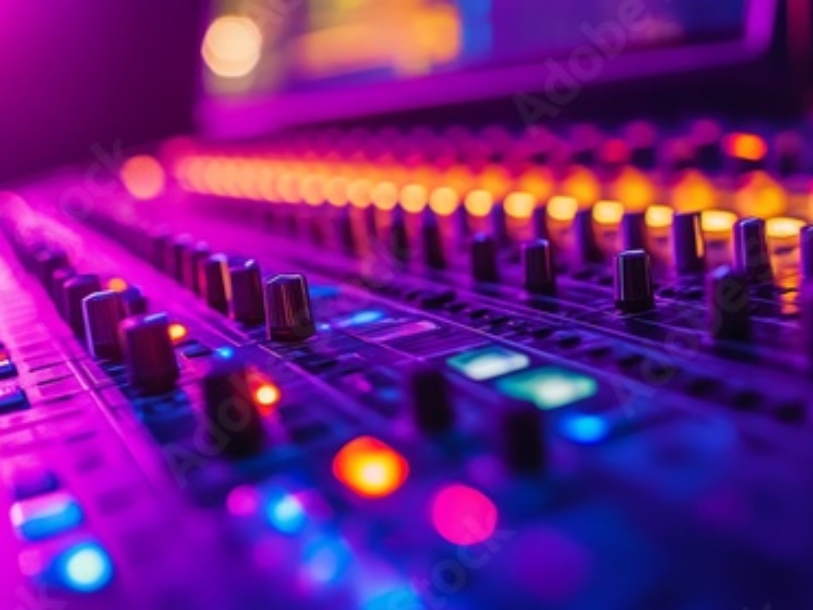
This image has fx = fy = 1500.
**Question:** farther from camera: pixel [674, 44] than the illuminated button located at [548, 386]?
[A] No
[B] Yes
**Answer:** B

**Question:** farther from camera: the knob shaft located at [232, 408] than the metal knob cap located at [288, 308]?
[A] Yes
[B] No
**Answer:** B

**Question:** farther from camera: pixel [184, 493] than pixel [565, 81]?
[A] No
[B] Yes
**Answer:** A

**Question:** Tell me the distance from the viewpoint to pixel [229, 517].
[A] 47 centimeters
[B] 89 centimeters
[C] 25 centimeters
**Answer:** C

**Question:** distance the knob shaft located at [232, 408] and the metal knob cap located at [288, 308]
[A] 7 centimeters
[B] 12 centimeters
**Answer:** A

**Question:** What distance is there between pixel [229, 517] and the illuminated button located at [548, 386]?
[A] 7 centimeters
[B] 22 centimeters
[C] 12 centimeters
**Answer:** A

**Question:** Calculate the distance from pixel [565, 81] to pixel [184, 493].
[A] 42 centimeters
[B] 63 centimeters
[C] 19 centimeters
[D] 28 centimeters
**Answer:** D

